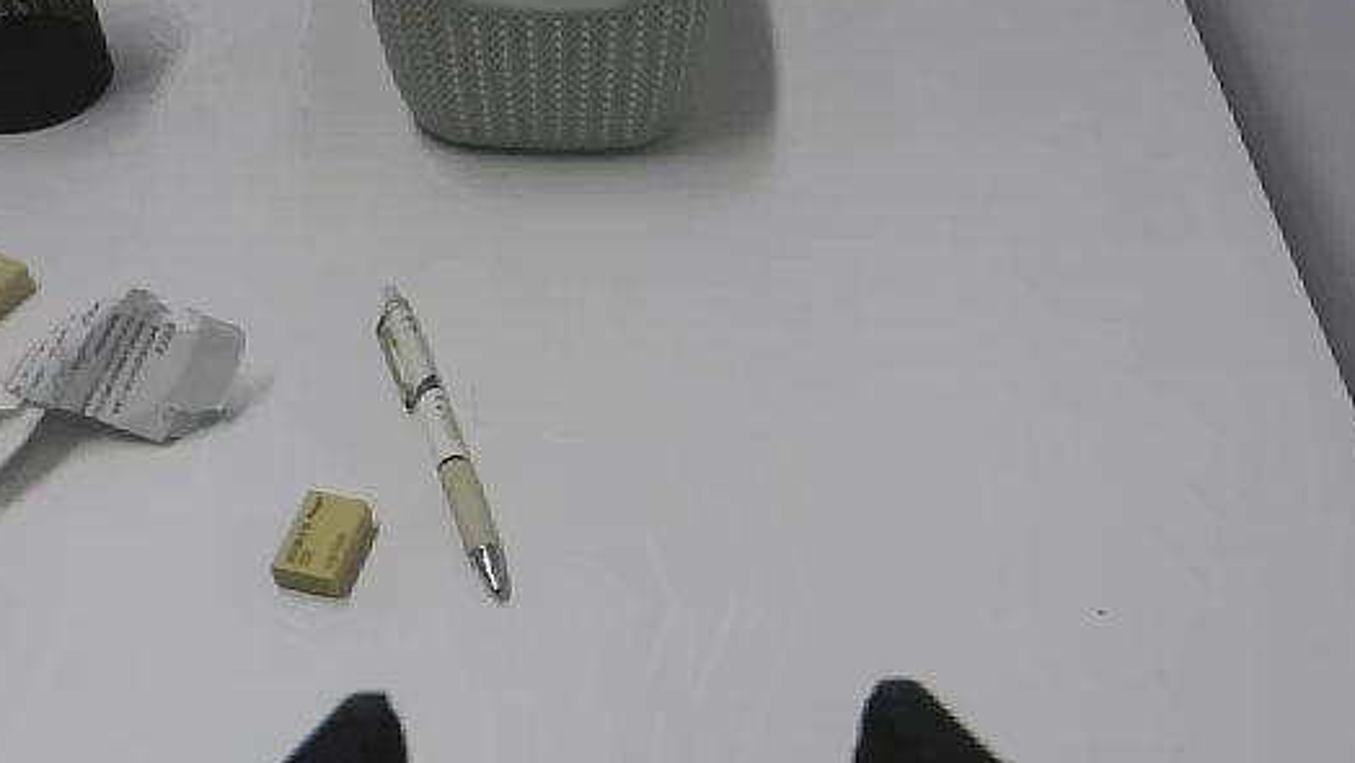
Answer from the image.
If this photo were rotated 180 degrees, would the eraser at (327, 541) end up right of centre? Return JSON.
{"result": "yes"}
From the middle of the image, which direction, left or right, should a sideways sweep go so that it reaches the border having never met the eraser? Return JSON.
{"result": "right"}
